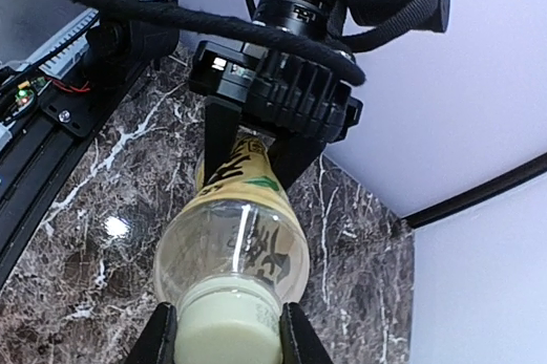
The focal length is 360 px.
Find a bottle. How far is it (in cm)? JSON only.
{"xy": [231, 261], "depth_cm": 10.4}
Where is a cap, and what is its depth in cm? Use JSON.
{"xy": [229, 345], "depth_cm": 7.6}
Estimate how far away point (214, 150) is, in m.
0.19
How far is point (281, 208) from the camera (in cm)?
12.7
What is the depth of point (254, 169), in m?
0.16
